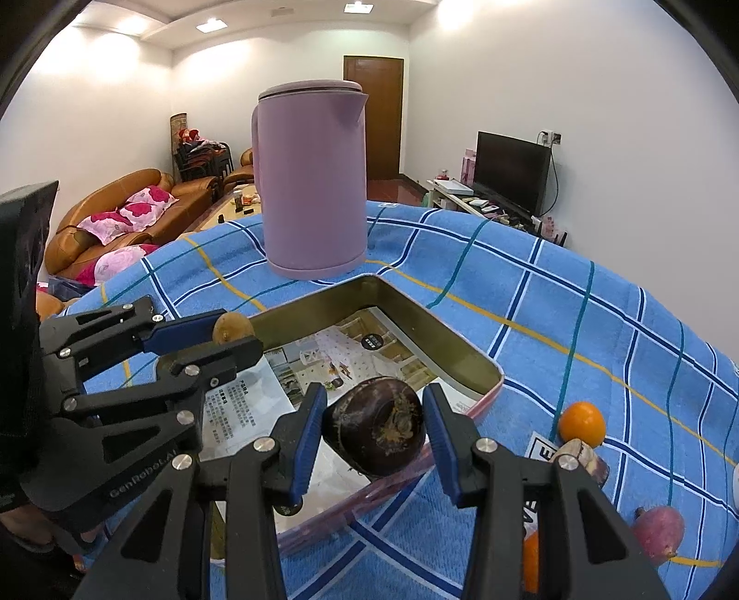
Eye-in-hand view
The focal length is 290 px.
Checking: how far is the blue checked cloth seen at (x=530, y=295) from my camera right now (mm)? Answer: 273
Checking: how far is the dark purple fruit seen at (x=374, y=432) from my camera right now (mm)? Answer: 99
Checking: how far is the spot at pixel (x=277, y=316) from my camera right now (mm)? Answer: 212
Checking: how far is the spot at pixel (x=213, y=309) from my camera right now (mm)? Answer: 276
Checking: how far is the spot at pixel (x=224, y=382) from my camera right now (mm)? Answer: 120
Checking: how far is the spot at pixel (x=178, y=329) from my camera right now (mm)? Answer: 130
